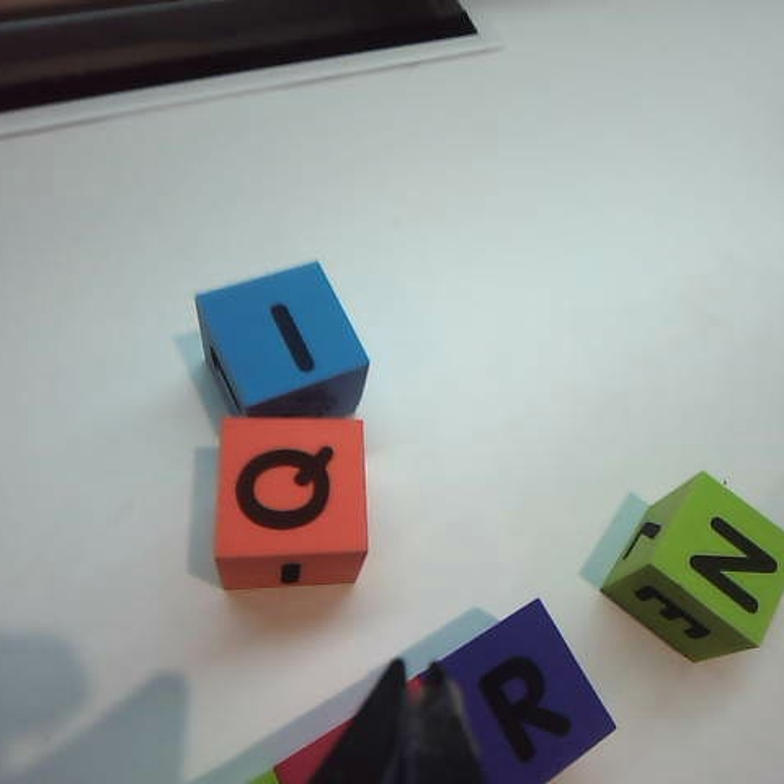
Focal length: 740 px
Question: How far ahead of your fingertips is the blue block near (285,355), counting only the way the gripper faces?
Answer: 19 cm

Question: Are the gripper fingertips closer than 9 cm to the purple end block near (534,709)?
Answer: no

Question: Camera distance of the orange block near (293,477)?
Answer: 26 cm

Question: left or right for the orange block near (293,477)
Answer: left

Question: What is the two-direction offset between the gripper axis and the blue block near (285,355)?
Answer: left 7 cm / down 4 cm

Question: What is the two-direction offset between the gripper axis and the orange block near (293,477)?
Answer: left 6 cm / down 7 cm

